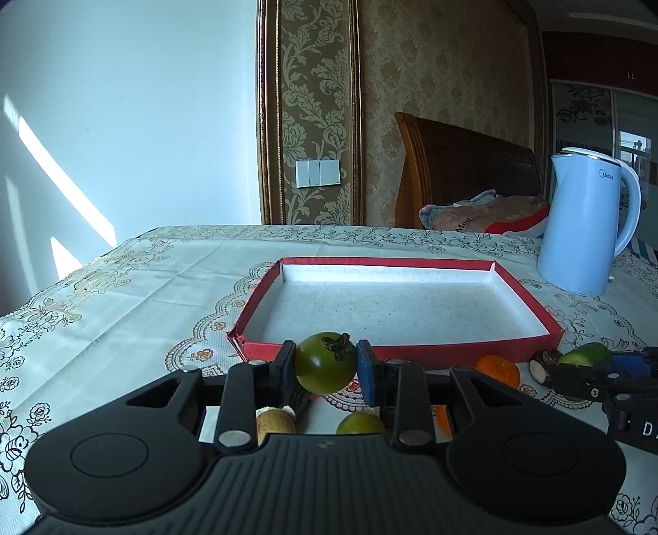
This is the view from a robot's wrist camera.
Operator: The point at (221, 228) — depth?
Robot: 28.6 inches.
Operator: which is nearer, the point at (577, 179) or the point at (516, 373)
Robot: The point at (516, 373).
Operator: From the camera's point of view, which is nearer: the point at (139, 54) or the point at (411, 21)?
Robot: The point at (139, 54).
